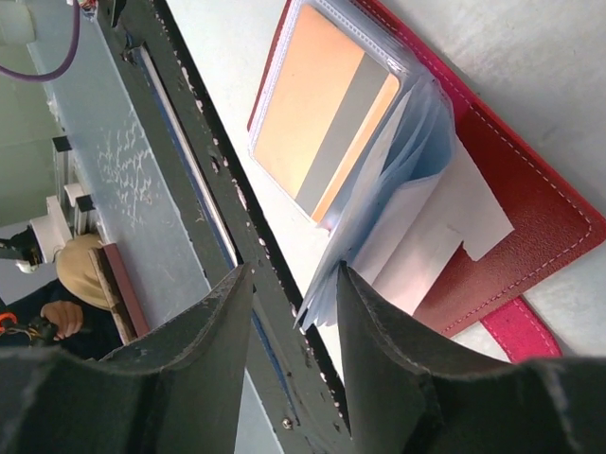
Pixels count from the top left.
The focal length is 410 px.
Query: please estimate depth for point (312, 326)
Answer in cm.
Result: 27 centimeters.
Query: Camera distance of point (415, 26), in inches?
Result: 6 inches.
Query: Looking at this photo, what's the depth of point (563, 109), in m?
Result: 0.12 meters.
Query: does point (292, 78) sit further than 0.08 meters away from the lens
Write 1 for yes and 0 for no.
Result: 1
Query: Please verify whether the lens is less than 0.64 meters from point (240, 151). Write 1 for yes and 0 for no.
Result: 1
